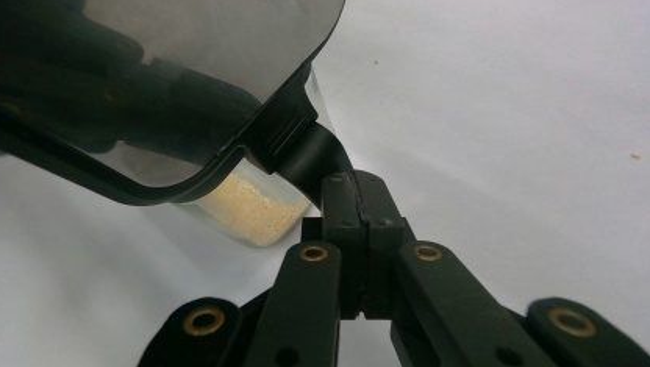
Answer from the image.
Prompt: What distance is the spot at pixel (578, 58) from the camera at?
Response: 16.6 cm or so.

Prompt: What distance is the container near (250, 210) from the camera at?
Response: 17.7 cm or so.

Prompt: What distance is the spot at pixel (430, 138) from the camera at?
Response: 16.8 cm or so.

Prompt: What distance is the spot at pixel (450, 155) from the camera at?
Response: 16.1 cm or so.

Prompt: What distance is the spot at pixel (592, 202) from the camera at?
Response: 13.7 cm or so.

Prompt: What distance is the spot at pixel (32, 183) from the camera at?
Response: 22.8 cm or so.

